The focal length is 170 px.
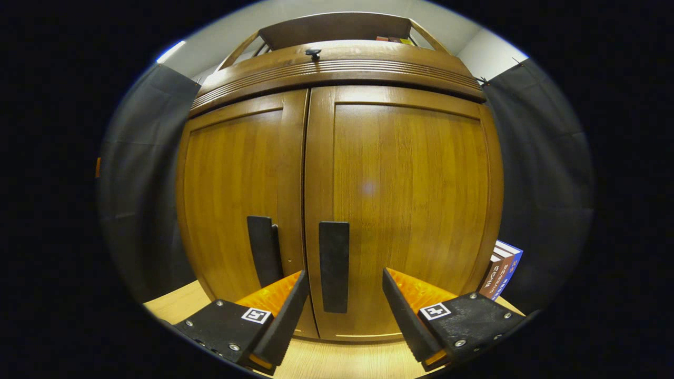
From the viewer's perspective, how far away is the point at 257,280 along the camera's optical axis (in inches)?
8.90

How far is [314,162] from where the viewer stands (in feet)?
0.658

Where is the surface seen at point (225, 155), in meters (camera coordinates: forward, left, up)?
(0.207, 0.172, 0.065)

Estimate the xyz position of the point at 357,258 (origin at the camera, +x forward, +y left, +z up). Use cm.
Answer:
(20.6, -2.5, -9.6)

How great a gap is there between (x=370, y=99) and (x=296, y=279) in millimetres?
249

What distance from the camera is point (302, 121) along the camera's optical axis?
19.6 centimetres

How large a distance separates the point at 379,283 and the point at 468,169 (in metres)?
0.223

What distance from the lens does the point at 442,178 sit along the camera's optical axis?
187 mm

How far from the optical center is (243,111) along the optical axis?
19.7 centimetres

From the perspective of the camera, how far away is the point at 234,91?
0.636 feet

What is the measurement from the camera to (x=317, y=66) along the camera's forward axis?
18.7 centimetres

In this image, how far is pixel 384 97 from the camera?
7.23 inches

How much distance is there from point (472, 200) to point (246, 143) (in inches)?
13.09

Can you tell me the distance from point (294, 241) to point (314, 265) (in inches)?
1.82

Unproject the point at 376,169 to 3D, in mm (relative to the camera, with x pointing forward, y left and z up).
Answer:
(195, -45, 33)

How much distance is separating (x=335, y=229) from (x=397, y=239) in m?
0.083

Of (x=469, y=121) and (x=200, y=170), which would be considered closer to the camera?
(x=469, y=121)

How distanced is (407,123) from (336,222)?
0.164 m

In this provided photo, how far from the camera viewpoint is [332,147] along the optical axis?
19.7 cm
